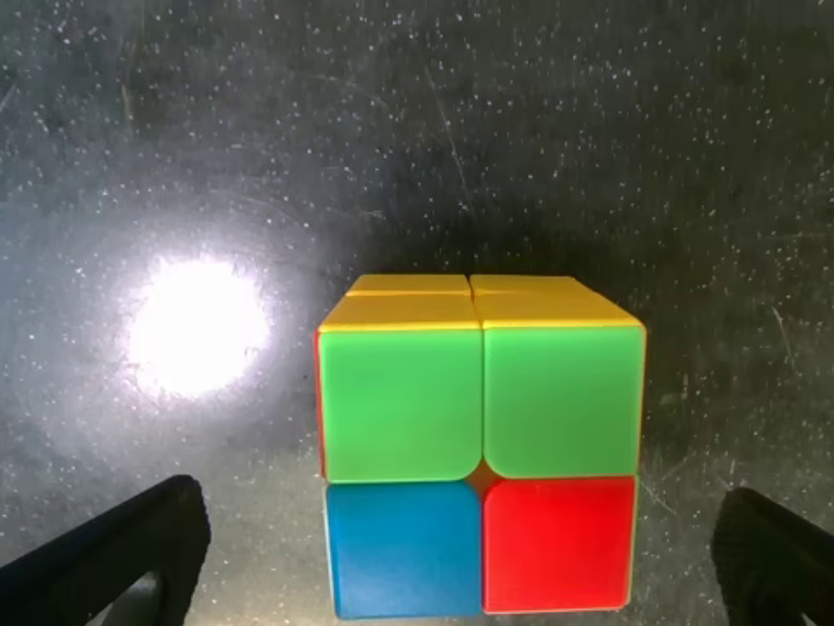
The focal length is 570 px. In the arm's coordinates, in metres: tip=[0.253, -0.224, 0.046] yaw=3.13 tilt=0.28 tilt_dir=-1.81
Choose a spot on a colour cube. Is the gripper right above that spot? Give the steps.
Colour cube: pixel (478, 470)
Where the gripper would land: (462, 493)
Offset right in the picture ≈ 0.002 m
Offset up in the picture ≈ 0.009 m
Picture right, in the arm's axes = (cos(yaw), sin(yaw)) = (cos(3.13), sin(3.13)) = (-1.000, 0.012)
Picture up, in the arm's axes = (-sin(yaw), cos(yaw)) = (-0.012, -1.000)
Move = offset right × picture right + offset up × picture up = 0.002 × (-1.000, 0.012) + 0.009 × (-0.012, -1.000) = (-0.002, -0.009) m
Goal = tip + move = (0.253, -0.224) + (-0.002, -0.009) = (0.251, -0.233) m
Length of the move = √((-0.002)² + (-0.009)²) = 0.009 m
Lined up (within 0.02 m)? 0.009 < 0.02, so yes
